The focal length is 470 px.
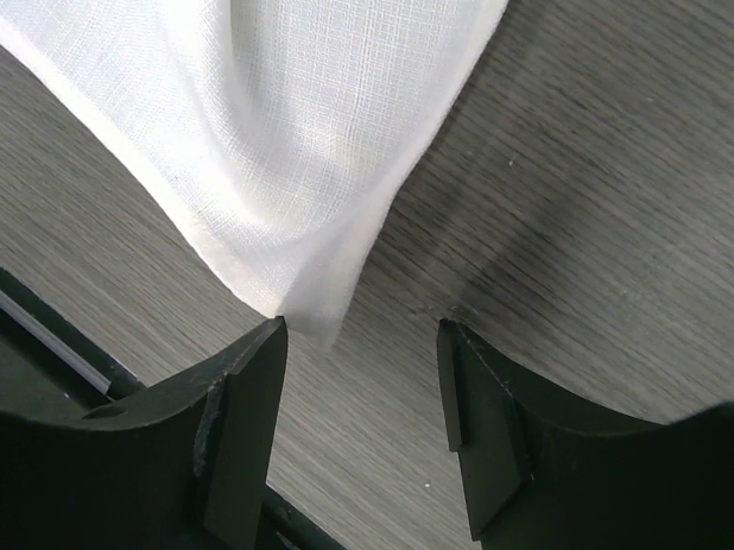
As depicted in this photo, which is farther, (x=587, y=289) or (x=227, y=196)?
(x=227, y=196)

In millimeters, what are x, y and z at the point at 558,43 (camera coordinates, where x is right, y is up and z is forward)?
(50, 60, 119)

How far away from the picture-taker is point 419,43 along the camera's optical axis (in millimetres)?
128

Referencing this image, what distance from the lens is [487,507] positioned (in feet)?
0.311

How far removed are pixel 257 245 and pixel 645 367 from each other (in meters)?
0.129

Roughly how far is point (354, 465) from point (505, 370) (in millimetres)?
110

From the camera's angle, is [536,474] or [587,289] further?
[587,289]

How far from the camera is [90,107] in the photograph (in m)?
0.176

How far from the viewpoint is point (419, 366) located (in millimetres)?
163

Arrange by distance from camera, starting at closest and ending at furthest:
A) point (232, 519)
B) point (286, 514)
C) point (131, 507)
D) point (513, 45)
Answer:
point (131, 507) → point (232, 519) → point (513, 45) → point (286, 514)

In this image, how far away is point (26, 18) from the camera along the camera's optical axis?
0.173 meters

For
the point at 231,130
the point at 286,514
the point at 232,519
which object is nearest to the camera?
the point at 232,519

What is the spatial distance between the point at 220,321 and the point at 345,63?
109 millimetres

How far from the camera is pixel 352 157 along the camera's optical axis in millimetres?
144

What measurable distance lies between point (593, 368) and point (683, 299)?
32 mm

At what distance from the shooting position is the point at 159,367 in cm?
20.8

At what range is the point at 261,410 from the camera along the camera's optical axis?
11.8 centimetres

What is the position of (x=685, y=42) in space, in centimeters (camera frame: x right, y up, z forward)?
(7.7, 5.6, 11.0)

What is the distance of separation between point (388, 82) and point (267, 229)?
6.2cm

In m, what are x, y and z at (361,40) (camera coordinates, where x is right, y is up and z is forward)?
(-0.002, 0.067, 0.133)

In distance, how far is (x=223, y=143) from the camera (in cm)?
15.5

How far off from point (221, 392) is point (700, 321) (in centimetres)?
12.7

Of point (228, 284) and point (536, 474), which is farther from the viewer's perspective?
point (228, 284)
